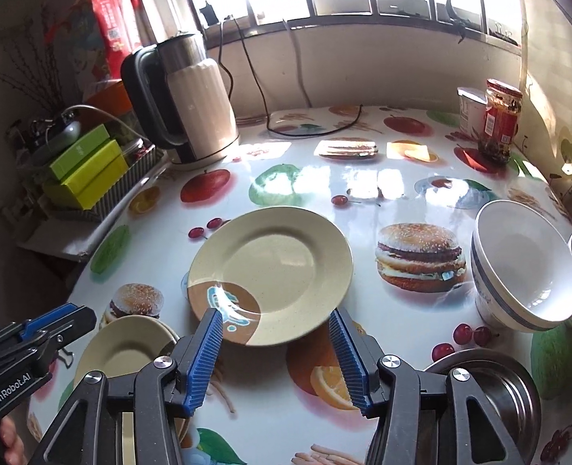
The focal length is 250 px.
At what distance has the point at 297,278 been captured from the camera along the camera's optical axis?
0.209 m

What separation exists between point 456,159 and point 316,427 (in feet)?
1.272

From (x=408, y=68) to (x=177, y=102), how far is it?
1.592 feet

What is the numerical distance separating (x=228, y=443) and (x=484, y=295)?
20.6 cm

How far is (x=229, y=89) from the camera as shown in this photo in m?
0.531

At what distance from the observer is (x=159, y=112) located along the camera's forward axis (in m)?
0.311

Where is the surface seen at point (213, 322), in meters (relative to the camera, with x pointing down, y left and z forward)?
(0.039, 0.032, 0.100)

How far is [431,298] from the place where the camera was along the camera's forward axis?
0.179m

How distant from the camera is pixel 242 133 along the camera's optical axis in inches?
19.02

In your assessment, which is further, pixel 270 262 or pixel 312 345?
pixel 270 262

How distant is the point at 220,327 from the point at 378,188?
247 mm

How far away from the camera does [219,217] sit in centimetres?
29.8

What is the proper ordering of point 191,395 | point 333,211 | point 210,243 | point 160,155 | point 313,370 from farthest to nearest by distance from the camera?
1. point 160,155
2. point 333,211
3. point 210,243
4. point 313,370
5. point 191,395

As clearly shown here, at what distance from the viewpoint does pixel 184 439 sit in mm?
130

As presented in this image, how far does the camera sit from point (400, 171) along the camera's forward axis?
0.302 metres

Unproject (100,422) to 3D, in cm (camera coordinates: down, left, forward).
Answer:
(5.2, 5.1, 3.9)

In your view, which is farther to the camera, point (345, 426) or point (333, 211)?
point (333, 211)

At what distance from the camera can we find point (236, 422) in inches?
5.47

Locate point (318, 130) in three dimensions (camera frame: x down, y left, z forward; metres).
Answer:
(-0.188, -0.061, 0.427)

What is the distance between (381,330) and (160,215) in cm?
31.7

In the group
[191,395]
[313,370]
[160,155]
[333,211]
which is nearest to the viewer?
[191,395]

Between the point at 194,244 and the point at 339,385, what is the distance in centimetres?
21.4
